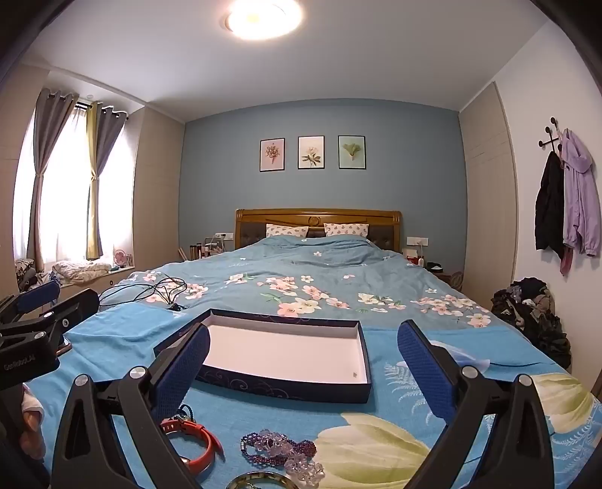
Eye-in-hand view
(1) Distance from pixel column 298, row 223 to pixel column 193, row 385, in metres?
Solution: 2.22 m
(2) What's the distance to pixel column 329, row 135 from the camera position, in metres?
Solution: 2.29 m
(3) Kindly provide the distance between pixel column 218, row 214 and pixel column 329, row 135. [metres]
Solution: 1.61 m
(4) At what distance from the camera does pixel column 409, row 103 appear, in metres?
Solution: 2.04 m
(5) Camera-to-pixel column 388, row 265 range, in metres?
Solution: 1.48 m
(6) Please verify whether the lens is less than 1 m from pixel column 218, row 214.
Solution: no
